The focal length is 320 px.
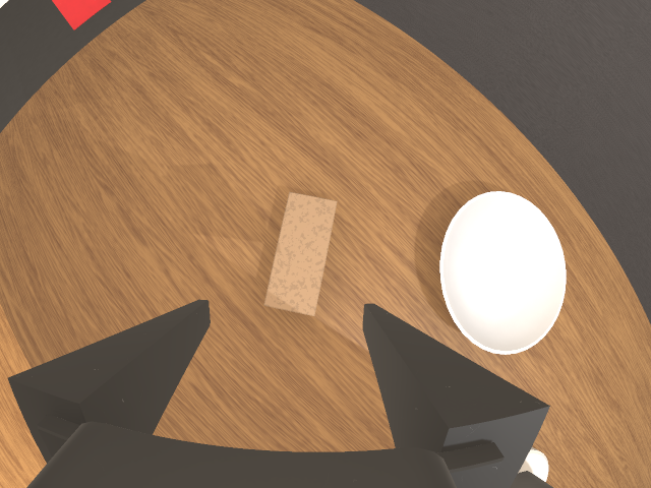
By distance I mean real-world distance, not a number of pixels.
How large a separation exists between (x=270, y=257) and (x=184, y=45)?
0.944 ft

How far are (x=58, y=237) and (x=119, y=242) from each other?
8.8 centimetres

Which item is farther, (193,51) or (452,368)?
(193,51)

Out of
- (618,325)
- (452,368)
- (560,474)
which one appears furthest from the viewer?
(618,325)

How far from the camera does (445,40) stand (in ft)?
1.708

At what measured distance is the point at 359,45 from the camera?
0.327 meters

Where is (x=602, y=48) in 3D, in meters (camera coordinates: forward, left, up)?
(0.285, -0.414, 0.282)

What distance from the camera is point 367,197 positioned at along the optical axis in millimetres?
289

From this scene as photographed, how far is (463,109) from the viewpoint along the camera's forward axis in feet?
1.043

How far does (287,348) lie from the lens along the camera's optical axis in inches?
10.23

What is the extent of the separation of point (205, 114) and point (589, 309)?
480 millimetres

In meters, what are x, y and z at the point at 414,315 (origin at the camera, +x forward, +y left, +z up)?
(0.272, -0.079, -0.063)

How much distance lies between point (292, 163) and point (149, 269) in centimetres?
16.7

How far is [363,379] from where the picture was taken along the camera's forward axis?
258 millimetres

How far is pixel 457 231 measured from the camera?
269 mm

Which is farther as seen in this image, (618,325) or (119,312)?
(618,325)

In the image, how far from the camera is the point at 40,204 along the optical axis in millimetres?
267

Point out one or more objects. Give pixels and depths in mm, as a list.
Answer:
- bowl [502,272]: 280 mm
- box [301,254]: 253 mm
